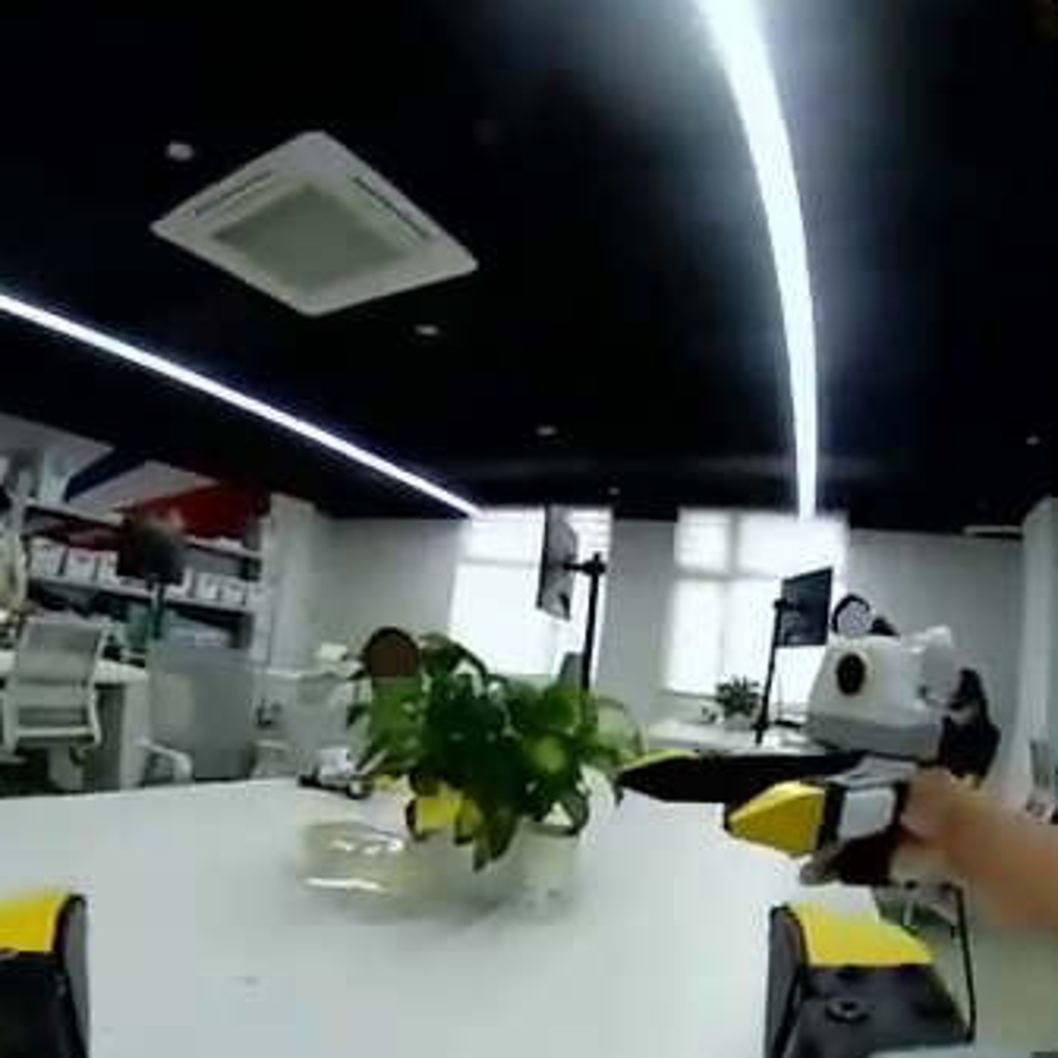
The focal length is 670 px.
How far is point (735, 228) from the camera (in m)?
2.145
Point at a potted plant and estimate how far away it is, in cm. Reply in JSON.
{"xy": [499, 754], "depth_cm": 76.5}
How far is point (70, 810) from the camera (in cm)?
87.5
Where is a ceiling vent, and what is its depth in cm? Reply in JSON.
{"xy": [303, 225], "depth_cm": 226.3}
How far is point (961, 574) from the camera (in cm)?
458.7
